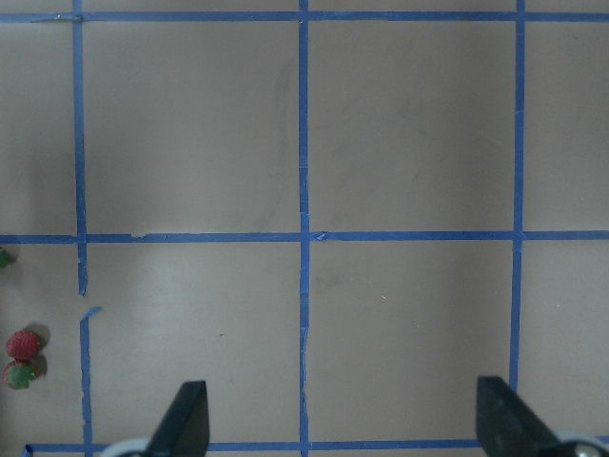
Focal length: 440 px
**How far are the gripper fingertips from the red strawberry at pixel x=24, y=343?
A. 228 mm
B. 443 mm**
B

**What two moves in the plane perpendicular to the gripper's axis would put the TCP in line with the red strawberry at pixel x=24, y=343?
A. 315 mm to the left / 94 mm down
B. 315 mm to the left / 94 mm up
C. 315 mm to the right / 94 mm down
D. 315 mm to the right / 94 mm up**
A

